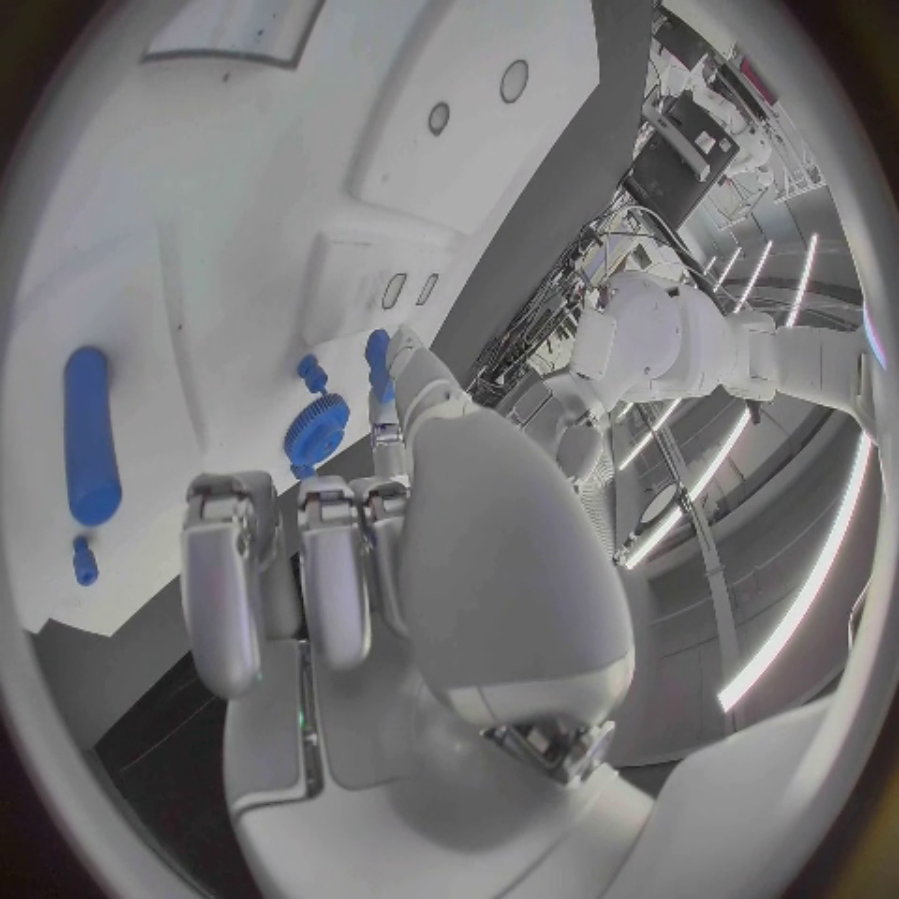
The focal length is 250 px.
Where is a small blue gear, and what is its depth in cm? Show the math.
Position in the image: (317, 431)
Edges: (291, 458), (345, 403)
Size in the image = √((345 − 291)² + (458 − 403)²) = 77 px
Physical size ≈ 5.6 cm
Depth = focal length × physical size / size in the image = 250 × 5.6 / 77 = 18.2 cm
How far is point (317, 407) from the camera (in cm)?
17.5
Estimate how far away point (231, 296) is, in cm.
7.3
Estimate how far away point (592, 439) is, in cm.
21.2
